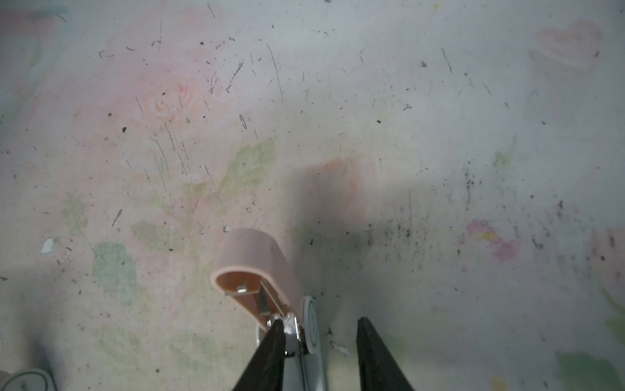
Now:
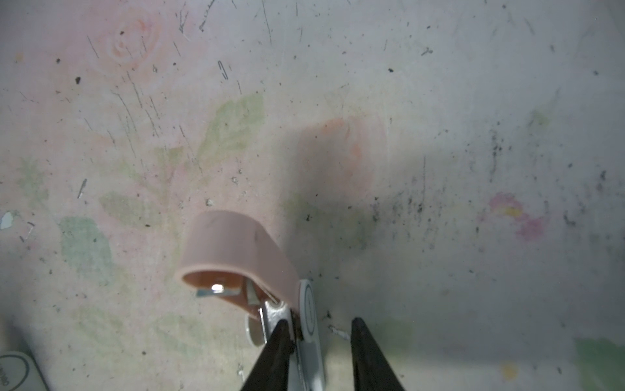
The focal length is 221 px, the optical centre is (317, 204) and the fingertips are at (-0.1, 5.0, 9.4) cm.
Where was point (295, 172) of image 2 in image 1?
[301, 203]
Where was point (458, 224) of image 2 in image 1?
[442, 247]
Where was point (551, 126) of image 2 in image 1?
[513, 164]
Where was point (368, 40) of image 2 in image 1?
[359, 99]
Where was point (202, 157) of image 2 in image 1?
[222, 191]
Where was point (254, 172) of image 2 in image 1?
[266, 203]
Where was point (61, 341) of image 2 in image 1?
[80, 360]
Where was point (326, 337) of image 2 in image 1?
[328, 353]
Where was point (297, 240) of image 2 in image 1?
[302, 262]
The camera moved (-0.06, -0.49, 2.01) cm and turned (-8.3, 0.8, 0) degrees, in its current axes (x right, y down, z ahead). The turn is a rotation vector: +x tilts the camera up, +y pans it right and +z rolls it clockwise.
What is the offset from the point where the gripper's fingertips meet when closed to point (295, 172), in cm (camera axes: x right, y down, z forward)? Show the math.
In image 1: (301, 203)
Lens distortion: small
With the camera's turn undone = (301, 203) rotated by (8.3, -0.8, 0) degrees = (298, 171)
Disparity in x = 298 - 295 = 3 px, too small to triangulate
Depth by eye ≈ 12.3 cm
Right of the camera ≈ -1.2 cm
Down from the camera ≈ -1.6 cm
From the fingertips = (right, down, depth) - fingertips = (-1.2, -1.6, 12.3) - (-0.1, 5.0, 9.4) = (-1.1, -6.6, 2.9) cm
Is that point where the fingertips would close? no
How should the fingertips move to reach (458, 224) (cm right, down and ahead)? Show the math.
In image 1: (442, 247)
Lens distortion: small
With the camera's turn undone = (442, 247) rotated by (8.3, -0.8, 0) degrees = (436, 214)
Disparity in x = 436 - 458 = -22 px
Pixels from centre = 436 - 317 = 119 px
Depth = (focal length × move right - pixels from centre × move ahead) / disparity = (221 × (-0.06) - 119 × 2.01) / (-22) = (-13.26 - 239.19) / (-22) = -252.45 / (-22) = 11.5 cm
Right of the camera = (x - centre x) × depth / focal length = (458 - 317) × 11.5 / 221 = 7.3 cm
Down from the camera = (y - centre y) × depth / focal length = (224 - 204) × 11.5 / 221 = 1.0 cm
From the fingertips = (right, down, depth) - fingertips = (7.3, 1.0, 11.5) - (-0.1, 5.0, 9.4) = (7.4, -4.0, 2.1) cm
Is that point where the fingertips would close? no
